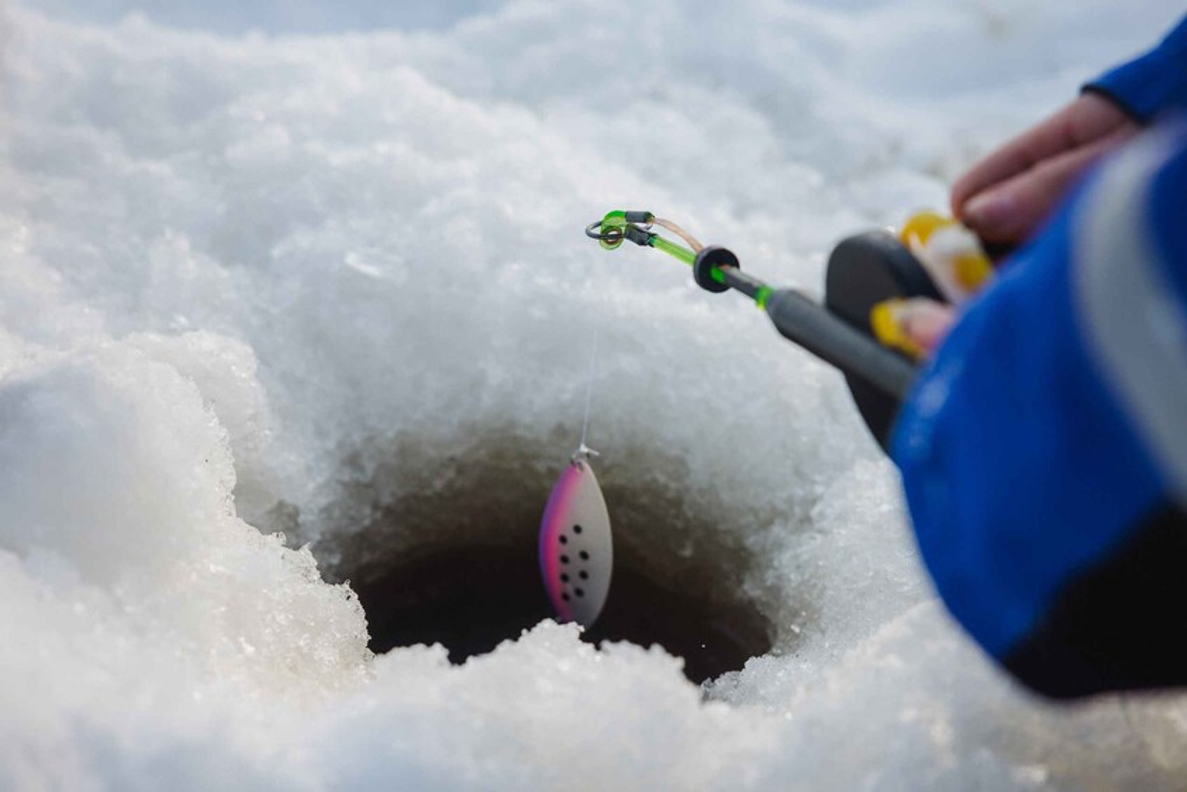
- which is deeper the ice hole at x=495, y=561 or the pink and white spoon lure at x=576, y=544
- Seen from the camera, of the ice hole at x=495, y=561 and the pink and white spoon lure at x=576, y=544 the further one is the ice hole.
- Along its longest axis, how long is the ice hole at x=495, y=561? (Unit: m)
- The real-world length of the ice hole at x=495, y=561 comes to approximately 0.157 metres.
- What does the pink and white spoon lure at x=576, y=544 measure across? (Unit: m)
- The pink and white spoon lure at x=576, y=544 is roughly 0.024 metres across.
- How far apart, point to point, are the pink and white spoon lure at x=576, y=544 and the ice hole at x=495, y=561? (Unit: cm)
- The straight-line distance between the pink and white spoon lure at x=576, y=544 and the ice hole at x=495, y=561 is 9.2 centimetres.
